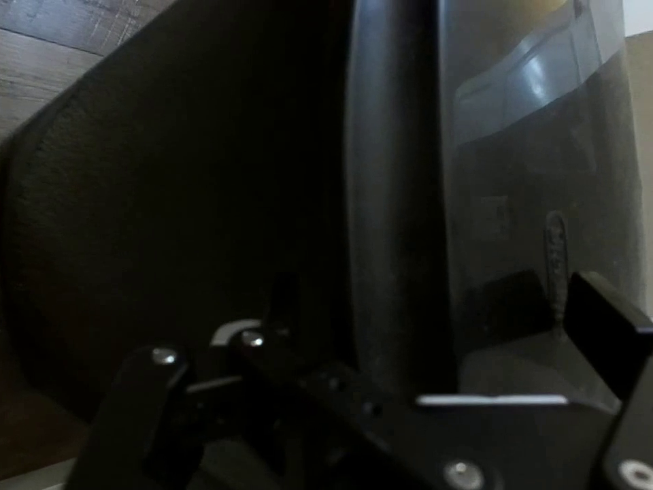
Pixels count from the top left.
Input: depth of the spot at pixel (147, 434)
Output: 0.086 m
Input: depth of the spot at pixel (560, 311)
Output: 0.170 m
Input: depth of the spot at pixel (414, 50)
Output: 0.135 m
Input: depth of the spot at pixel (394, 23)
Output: 0.136 m
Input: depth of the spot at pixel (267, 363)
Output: 0.106 m
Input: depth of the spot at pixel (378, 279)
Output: 0.132 m
